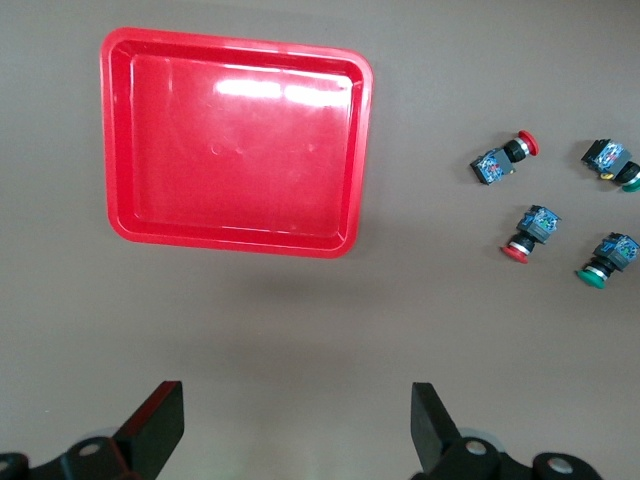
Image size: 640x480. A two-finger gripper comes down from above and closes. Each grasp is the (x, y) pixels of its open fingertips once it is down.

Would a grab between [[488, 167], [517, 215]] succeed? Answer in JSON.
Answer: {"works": false, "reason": "finger_hits_object"}

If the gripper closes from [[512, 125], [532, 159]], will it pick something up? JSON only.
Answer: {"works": true}

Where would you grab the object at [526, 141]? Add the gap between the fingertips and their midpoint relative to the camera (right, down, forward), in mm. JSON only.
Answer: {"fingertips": [[489, 140], [510, 177]], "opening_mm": 60, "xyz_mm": [238, -114, 518]}

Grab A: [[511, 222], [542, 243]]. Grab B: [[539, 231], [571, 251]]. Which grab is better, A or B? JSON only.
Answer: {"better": "A", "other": "finger_hits_object"}

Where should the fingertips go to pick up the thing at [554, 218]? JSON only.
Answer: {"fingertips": [[503, 222], [544, 250]]}

